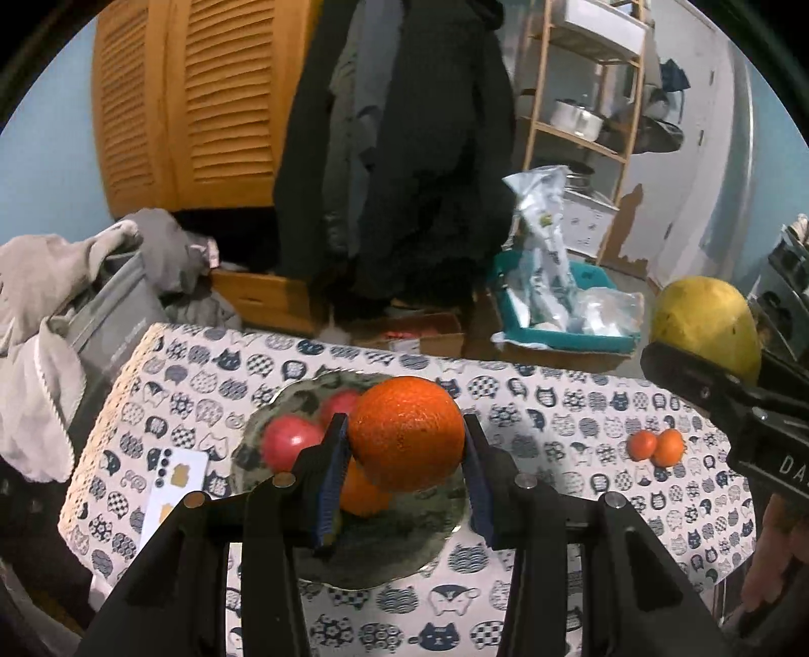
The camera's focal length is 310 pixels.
how wide the pebbly bright orange is? Use centimeters.
3.9
